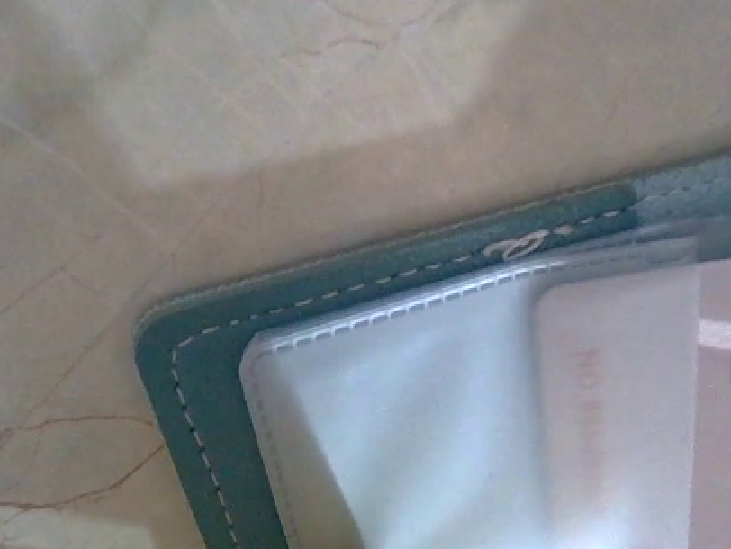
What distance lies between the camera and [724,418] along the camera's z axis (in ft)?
0.28

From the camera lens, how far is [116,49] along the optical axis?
0.211ft

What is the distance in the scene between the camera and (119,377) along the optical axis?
0.07 m

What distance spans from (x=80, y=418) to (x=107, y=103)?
34mm

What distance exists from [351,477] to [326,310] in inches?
0.83

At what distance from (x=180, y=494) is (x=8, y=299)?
1.20 inches

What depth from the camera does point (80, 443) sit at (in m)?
0.08

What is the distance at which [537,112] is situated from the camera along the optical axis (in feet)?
0.26

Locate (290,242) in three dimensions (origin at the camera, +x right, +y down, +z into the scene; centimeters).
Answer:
(-0.8, -0.3, 7.6)

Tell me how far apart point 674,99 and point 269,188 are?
0.05 meters

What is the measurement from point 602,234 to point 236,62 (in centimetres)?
4.4

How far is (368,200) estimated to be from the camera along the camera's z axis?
76 millimetres

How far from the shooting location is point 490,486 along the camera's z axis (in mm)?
87

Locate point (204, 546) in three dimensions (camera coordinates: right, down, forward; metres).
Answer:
(-0.020, 0.034, 0.087)

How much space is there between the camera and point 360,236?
0.255 ft

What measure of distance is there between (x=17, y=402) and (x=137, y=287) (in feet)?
0.06

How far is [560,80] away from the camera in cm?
7.8

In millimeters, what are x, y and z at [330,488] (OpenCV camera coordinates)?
(-4, 25, 82)
